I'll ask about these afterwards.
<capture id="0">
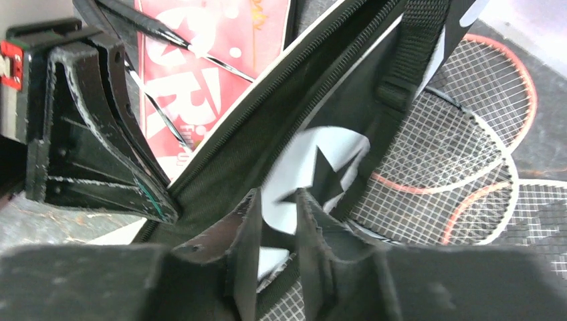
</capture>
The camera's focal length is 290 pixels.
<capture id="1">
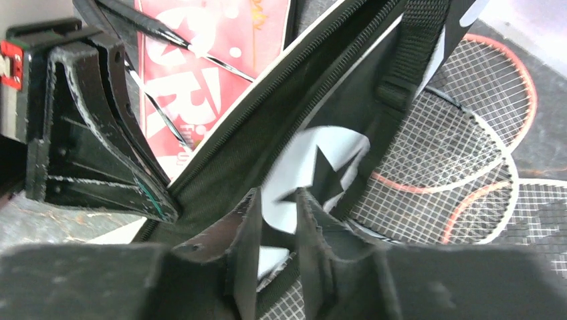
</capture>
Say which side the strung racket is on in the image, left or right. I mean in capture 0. Right
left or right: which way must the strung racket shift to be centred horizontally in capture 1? Left
